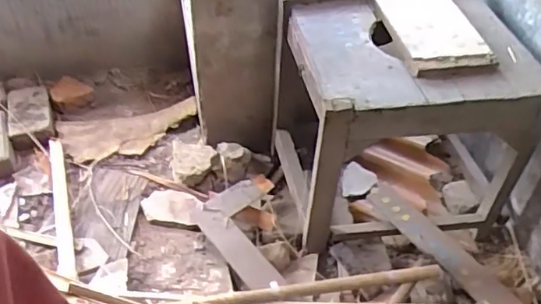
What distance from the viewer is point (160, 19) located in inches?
61.42

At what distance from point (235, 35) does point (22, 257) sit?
81.9 cm

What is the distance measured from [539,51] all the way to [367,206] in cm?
49.0

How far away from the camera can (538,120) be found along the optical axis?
3.297 feet

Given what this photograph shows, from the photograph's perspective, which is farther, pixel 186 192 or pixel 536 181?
pixel 186 192

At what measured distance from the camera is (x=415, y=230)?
4.079 feet

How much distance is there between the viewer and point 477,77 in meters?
1.000

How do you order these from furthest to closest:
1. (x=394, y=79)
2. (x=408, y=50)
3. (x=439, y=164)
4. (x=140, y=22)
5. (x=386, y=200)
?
(x=140, y=22) → (x=439, y=164) → (x=386, y=200) → (x=408, y=50) → (x=394, y=79)

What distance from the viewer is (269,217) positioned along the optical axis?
1258 mm

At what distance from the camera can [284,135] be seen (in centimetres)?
141.8

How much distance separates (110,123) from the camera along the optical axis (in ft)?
5.046

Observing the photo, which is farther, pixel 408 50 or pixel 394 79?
pixel 408 50

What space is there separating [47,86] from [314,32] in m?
0.866

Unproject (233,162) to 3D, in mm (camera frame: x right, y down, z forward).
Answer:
(-90, 26, 1383)

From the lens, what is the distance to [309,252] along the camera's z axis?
4.041 feet

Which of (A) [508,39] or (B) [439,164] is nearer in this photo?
(A) [508,39]

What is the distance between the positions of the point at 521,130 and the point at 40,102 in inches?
46.28

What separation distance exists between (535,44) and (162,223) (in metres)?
0.862

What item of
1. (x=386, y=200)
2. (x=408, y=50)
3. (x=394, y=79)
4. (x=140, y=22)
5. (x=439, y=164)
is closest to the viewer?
(x=394, y=79)

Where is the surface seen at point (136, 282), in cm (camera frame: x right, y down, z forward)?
(-27.4, 26.6, 116.0)

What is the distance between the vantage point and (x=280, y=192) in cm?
138.9

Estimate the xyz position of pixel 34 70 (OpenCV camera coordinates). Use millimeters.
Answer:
(-685, -237, 1654)

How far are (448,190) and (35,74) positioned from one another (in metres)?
1.189
